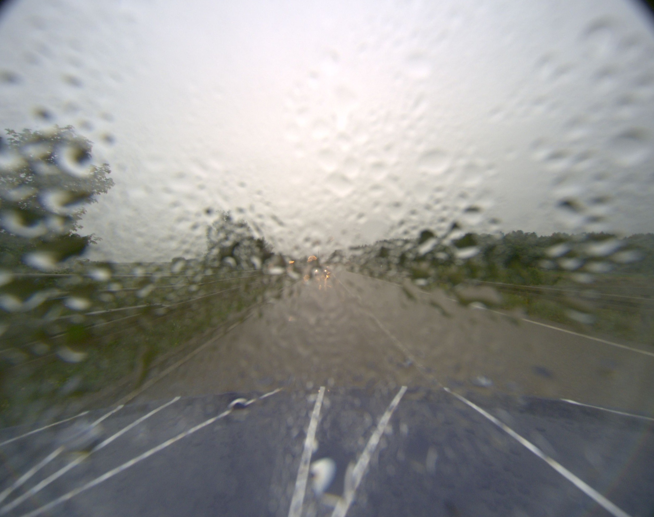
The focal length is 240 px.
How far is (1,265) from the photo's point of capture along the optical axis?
22.1ft

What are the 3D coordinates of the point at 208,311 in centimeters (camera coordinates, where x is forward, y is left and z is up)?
(741, 369, -166)

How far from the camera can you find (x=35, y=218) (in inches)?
328

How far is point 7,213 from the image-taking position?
8.17m

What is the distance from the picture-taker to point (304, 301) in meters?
11.0

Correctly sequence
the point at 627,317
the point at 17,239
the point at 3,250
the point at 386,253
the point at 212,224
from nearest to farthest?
1. the point at 627,317
2. the point at 3,250
3. the point at 17,239
4. the point at 212,224
5. the point at 386,253

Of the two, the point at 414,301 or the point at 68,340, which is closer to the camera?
the point at 68,340

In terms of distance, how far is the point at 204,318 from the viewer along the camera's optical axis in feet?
22.4

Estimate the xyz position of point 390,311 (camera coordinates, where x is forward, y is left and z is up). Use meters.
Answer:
(8.29, -2.18, -1.81)

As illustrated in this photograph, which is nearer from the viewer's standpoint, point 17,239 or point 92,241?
point 17,239

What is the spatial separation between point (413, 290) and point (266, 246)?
26.8 metres

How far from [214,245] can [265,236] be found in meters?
10.7

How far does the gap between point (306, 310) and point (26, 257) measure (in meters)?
8.91

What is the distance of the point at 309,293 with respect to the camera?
13.5 m

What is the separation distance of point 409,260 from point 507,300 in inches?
881

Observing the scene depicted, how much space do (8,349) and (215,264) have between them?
2332 cm

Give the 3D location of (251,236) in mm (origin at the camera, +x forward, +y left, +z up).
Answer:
(26965, 8501, 2427)

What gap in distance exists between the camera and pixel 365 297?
11.5 meters

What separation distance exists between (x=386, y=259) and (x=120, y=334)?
4382 cm

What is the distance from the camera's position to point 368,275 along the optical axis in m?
30.6

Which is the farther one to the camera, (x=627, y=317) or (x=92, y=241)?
(x=92, y=241)

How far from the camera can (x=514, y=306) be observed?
26.2ft

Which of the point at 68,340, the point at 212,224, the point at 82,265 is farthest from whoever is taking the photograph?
the point at 212,224
